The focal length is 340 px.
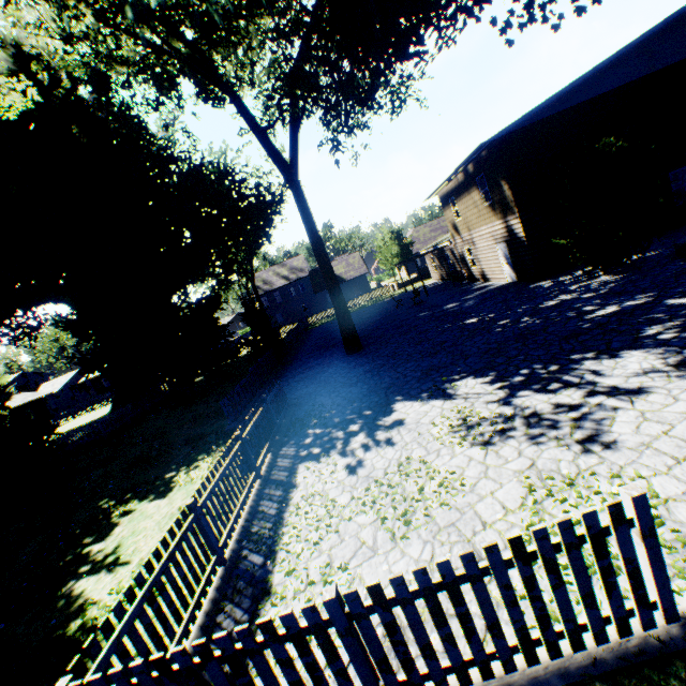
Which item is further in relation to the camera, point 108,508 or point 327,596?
point 108,508

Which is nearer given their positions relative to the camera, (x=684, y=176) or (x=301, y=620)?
(x=301, y=620)

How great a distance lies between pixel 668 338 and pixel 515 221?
37.8 feet

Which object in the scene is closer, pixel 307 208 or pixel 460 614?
pixel 460 614

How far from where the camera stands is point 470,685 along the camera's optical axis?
2.89 metres

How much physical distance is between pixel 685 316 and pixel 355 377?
9280mm

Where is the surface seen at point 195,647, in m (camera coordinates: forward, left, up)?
(2.83, 1.22, -2.52)

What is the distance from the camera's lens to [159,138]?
42.9m

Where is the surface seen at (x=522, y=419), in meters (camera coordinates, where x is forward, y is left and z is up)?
(6.36, -3.33, -1.42)

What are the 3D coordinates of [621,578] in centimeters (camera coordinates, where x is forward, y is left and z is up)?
(328, -266, -225)

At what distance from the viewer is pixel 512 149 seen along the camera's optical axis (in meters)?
15.9

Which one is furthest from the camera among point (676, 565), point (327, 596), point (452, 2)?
point (452, 2)

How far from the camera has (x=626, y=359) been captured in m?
6.95

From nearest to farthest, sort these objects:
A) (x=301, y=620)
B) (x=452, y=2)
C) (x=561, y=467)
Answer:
1. (x=301, y=620)
2. (x=561, y=467)
3. (x=452, y=2)

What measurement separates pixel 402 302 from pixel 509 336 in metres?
18.8

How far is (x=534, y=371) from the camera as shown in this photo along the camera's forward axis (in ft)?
26.3

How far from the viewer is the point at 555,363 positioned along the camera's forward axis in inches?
313

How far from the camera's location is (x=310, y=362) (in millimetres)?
19656

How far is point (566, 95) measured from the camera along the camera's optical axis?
1552 centimetres

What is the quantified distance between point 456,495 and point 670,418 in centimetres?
328

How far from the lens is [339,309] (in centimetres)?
1716

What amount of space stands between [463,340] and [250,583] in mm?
10038

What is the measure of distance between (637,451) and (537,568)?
2329mm
